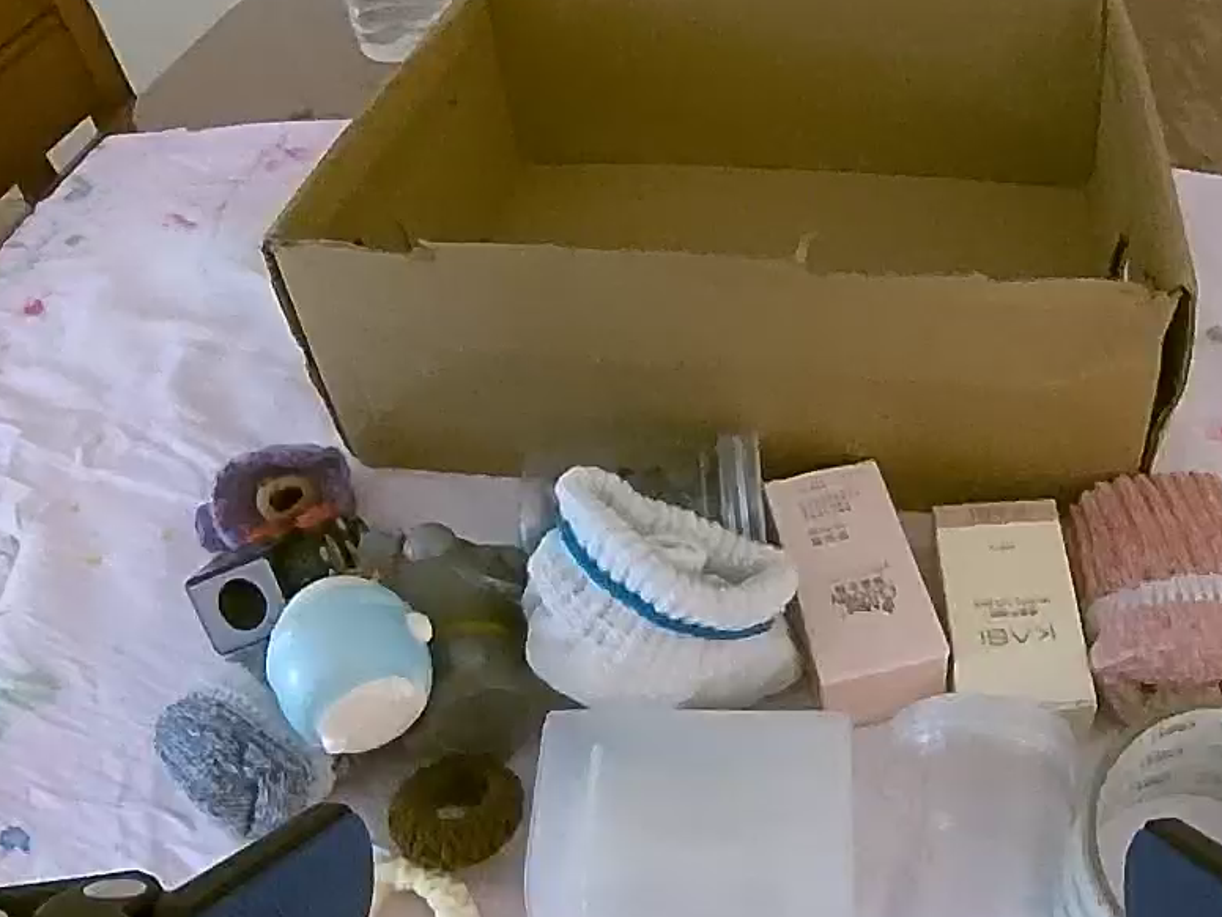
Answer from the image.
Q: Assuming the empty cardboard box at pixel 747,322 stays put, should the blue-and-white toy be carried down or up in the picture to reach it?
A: up
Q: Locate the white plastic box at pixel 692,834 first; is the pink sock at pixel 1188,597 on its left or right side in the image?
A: right
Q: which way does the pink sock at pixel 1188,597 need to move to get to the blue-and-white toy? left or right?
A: left
